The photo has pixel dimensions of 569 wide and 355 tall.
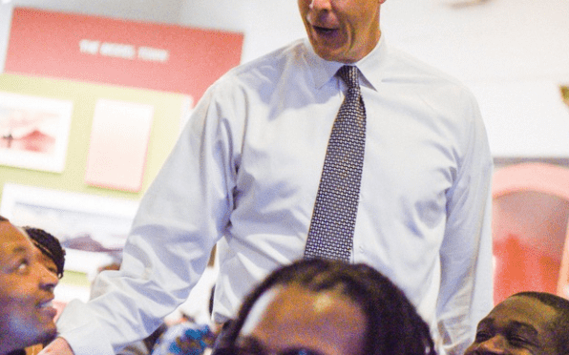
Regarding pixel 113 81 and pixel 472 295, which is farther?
pixel 113 81

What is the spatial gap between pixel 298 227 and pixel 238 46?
28.2 ft

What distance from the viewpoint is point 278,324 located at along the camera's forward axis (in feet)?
3.80

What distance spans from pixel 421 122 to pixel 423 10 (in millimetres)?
6063

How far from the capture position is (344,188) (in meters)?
1.92

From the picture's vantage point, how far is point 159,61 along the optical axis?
1029 cm

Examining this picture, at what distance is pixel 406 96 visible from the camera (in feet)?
6.70

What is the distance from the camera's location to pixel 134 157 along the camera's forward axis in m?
7.73

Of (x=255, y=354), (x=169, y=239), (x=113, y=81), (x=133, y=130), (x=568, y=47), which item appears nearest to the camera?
(x=255, y=354)

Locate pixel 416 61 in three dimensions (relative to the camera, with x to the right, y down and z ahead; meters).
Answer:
(0.26, -0.22, 2.12)

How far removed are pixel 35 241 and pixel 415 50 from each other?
5.50 meters

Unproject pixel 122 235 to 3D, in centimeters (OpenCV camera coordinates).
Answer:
(-115, 41, 769)

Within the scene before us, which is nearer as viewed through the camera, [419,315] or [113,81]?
[419,315]

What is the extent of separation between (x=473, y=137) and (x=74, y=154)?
5.97m

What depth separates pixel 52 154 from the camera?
25.5ft

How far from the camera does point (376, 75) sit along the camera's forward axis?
2.05 m

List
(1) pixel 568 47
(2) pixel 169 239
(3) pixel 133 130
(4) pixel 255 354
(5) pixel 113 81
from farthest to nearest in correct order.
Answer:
(5) pixel 113 81
(3) pixel 133 130
(1) pixel 568 47
(2) pixel 169 239
(4) pixel 255 354

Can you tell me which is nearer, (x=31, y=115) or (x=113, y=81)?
(x=31, y=115)

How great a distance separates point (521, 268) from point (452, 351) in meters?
4.51

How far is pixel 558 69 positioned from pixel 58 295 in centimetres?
368

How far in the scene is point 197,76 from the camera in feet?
33.8

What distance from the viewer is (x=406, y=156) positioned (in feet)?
6.51

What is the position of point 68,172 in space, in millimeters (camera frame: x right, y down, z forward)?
(-1544, -37, 7744)
